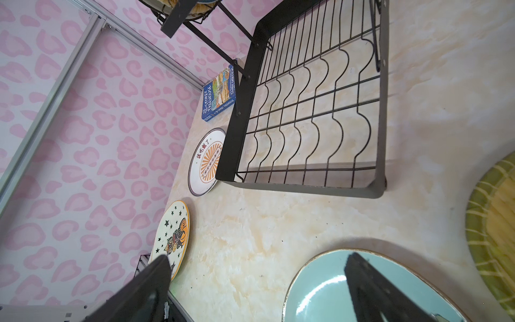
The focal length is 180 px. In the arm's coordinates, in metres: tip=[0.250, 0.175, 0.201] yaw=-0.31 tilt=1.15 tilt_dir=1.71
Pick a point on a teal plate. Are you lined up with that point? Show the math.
Teal plate: at (317, 300)
Going straight down, the gripper lands at: (365, 265)
Error right in the image ≈ -0.062 m
Error up in the image ≈ -0.036 m
Image right, in the arm's axes = (cos(yaw), sin(yaw)) = (cos(-0.31), sin(-0.31)) = (0.952, -0.305)
Image up, in the arm's axes = (-sin(yaw), cos(yaw)) = (0.305, 0.952)
Move = error right × image right + error up × image up = -0.062 × (0.952, -0.305) + (-0.036) × (0.305, 0.952) = (-0.070, -0.015) m
New position = tip + move = (0.250, 0.175) + (-0.070, -0.015) = (0.180, 0.160) m
Length of the move = √((-0.070)² + (-0.015)²) = 0.072 m
Lined up (within 0.02 m)? 0.072 ≥ 0.02, so no
